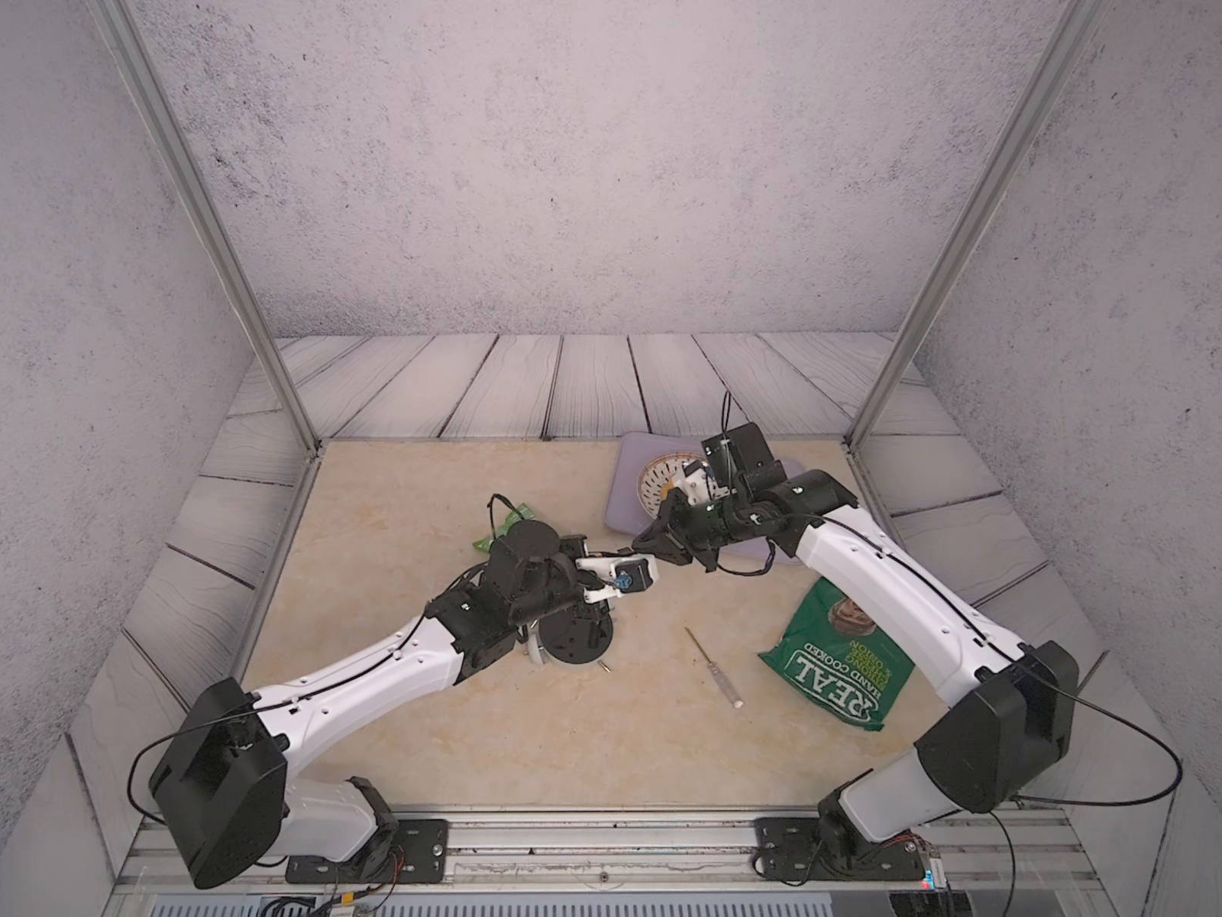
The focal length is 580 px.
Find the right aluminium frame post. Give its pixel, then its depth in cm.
(1081, 15), 70.6 cm
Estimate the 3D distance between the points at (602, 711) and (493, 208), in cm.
79.5
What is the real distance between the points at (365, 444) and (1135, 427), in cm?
122.0
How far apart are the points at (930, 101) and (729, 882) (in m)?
1.078
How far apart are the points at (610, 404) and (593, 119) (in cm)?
52.7
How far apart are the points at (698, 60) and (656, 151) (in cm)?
11.9
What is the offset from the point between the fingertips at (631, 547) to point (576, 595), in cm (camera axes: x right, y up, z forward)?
-7.9, -4.3, -11.2
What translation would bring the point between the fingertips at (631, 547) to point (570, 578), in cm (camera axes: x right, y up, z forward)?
-8.5, -2.2, -11.5
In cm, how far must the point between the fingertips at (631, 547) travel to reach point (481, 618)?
26.2
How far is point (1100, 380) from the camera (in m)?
0.716
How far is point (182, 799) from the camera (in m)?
0.436
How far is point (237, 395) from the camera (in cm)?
100.5
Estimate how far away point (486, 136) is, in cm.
83.1
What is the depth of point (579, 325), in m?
1.066
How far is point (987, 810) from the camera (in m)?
0.441
